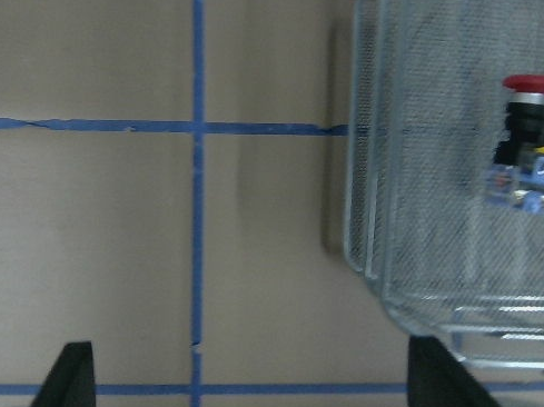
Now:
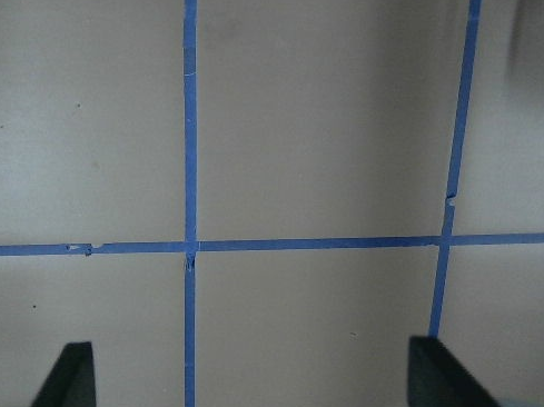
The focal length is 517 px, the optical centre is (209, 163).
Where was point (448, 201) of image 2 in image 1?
[194, 349]
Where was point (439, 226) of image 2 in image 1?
[188, 374]
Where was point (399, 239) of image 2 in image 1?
[146, 385]
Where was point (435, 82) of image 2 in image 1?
[167, 229]
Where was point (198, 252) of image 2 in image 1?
out of view
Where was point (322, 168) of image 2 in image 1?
[60, 311]
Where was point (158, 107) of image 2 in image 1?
out of view
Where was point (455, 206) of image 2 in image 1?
[202, 352]
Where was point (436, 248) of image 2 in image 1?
[187, 397]
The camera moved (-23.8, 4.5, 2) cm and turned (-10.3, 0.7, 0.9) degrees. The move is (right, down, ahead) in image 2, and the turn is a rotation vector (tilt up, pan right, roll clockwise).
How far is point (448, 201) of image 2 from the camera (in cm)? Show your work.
Same point in image 1: (194, 349)
Lens distortion: small
With the camera's turn undone = (194, 349) rotated by (10.3, -0.7, -0.9) degrees = (191, 250)
Shift in x = 191 − 448 = -257 px
Pixels from centre = 191 − 209 = -18 px
Depth = (focal length × move right − pixels from centre × move ahead) ÷ shift = (517 × (-23.8) − (-18) × 2) ÷ (-257) = (-12304.6 − (-36)) ÷ (-257) = -12268.6 ÷ (-257) = 47.7 cm
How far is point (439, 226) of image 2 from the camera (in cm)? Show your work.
Same point in image 1: (188, 374)
Lens distortion: small
With the camera's turn undone = (188, 374) rotated by (10.3, -0.7, -0.9) degrees = (185, 272)
Shift in x = 185 − 439 = -254 px
Pixels from centre = 185 − 209 = -24 px
Depth = (focal length × move right − pixels from centre × move ahead) ÷ shift = (517 × (-23.8) − (-24) × 2) ÷ (-254) = (-12304.6 − (-48)) ÷ (-254) = -12256.6 ÷ (-254) = 48.3 cm
